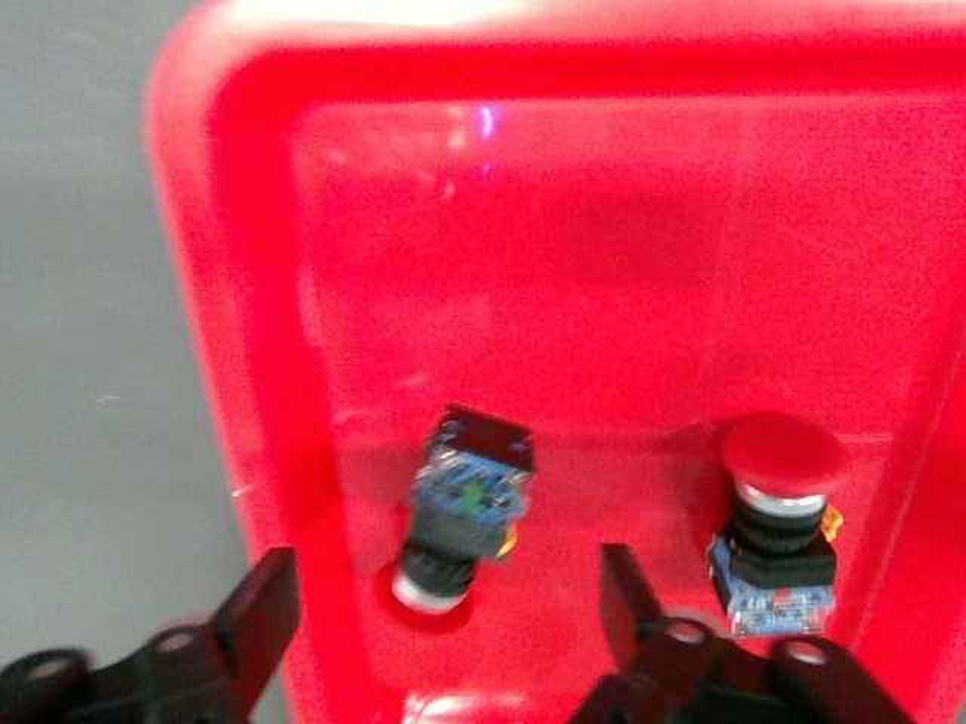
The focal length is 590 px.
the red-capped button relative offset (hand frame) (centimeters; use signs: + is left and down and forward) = [-11.0, -3.0, 3.5]
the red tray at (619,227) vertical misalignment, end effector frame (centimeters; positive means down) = -10.4
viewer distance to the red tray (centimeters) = 18.2
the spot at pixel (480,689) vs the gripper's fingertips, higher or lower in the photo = lower
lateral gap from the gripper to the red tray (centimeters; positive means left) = -5.1
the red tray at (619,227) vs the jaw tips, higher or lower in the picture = higher
